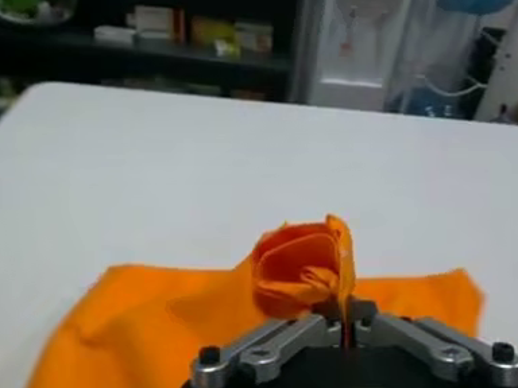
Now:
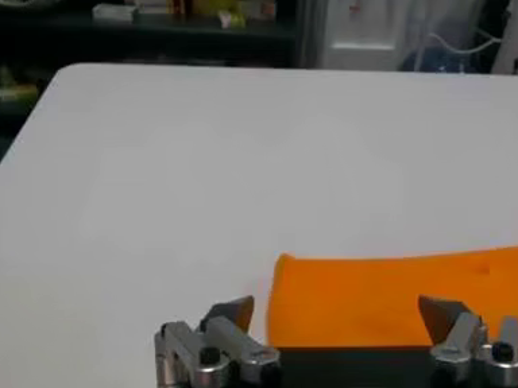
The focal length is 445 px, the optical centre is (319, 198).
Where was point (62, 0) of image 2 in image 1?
[68, 20]
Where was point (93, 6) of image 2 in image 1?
[95, 27]
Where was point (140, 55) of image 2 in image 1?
[138, 76]
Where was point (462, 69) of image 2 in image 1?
[447, 110]
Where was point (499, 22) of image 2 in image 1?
[485, 68]
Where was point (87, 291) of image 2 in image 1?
[9, 288]
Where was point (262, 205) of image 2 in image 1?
[191, 223]
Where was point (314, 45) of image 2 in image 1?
[306, 78]
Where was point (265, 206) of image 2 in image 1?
[193, 225]
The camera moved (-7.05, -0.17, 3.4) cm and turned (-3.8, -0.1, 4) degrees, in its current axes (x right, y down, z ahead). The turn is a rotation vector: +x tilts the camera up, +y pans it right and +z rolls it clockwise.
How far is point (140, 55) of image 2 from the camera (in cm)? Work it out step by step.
Match in image 1: (138, 76)
Lens distortion: small
With the camera's turn undone = (138, 76) rotated by (3.8, 0.1, -4) degrees = (126, 57)
Parallax in x = 126 - 140 = -14 px
Pixels from centre = 126 - 319 = -193 px
Depth = (focal length × move right - pixels from centre × move ahead) / parallax = (445 × (-7.05) - (-193) × 3.4) / (-14) = (-3137.25 - (-656.2)) / (-14) = -2481.05 / (-14) = 177.2 cm
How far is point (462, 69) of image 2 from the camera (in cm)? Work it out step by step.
Match in image 1: (447, 110)
Lens distortion: small
With the camera's turn undone = (447, 110) rotated by (3.8, 0.1, -4) degrees = (442, 70)
Parallax in x = 442 - 462 = -20 px
Pixels from centre = 442 - 319 = 123 px
Depth = (focal length × move right - pixels from centre × move ahead) / parallax = (445 × (-7.05) - 123 × 3.4) / (-20) = (-3137.25 - 418.2) / (-20) = -3555.45 / (-20) = 177.8 cm
